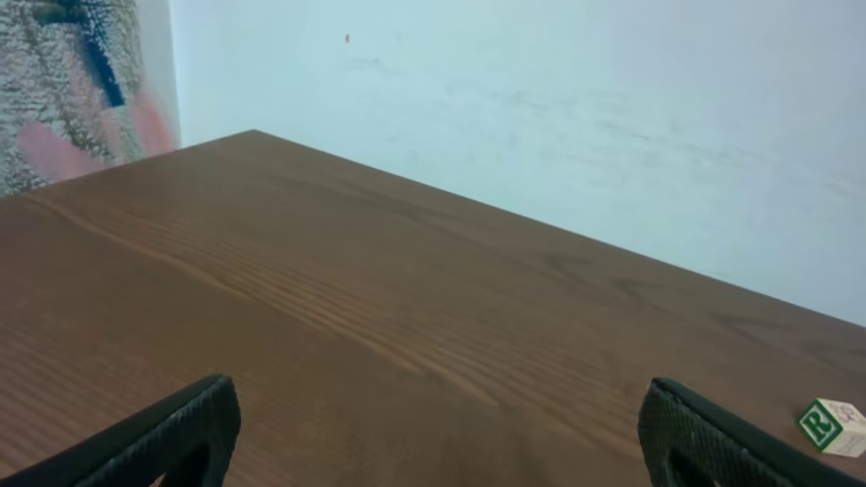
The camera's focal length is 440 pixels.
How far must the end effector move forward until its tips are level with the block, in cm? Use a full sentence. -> Along where the gripper points, the separation between its tips and the block is 17.1 cm.
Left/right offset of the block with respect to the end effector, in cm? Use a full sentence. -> The horizontal offset in the image from the tool tip to the block is 30.5 cm to the right.
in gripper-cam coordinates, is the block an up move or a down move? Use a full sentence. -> For the fingers to point right at the block, the wrist-cam view says move down.
